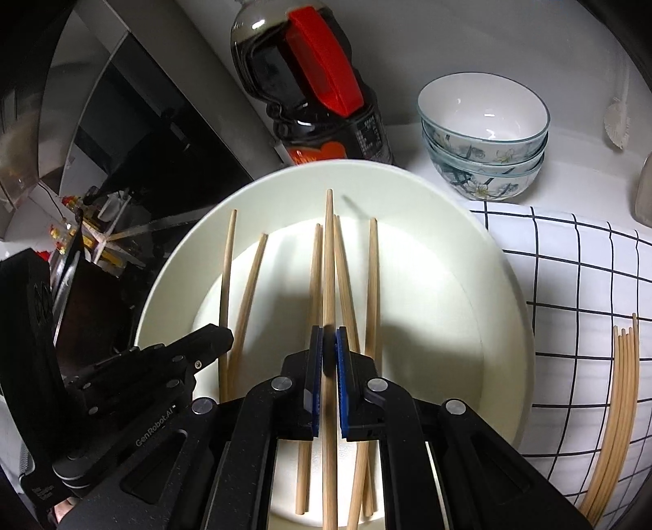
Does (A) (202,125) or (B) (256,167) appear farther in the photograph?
(B) (256,167)

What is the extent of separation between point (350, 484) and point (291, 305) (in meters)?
0.143

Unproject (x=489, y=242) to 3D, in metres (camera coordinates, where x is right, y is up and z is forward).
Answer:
(0.079, 0.018, 0.104)

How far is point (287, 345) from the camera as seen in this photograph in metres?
0.185

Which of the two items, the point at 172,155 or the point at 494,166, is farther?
the point at 172,155

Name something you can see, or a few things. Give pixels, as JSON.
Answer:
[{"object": "checked cloth", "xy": [570, 265]}, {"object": "stacked small bowls", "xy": [484, 134]}]

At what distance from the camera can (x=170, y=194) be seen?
13.55 inches

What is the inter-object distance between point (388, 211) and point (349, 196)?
0.110ft

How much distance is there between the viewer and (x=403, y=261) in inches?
7.05

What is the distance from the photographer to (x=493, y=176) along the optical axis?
0.481ft

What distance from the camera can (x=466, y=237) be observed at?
0.401ft

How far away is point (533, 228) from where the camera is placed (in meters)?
0.153

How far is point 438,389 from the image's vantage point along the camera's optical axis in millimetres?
133

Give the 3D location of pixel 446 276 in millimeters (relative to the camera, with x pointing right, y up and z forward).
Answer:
(82, 1, 161)

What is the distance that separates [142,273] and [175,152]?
0.707ft

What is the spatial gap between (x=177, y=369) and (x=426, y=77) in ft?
1.053

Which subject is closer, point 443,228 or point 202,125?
point 443,228

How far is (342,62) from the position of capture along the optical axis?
0.126 meters
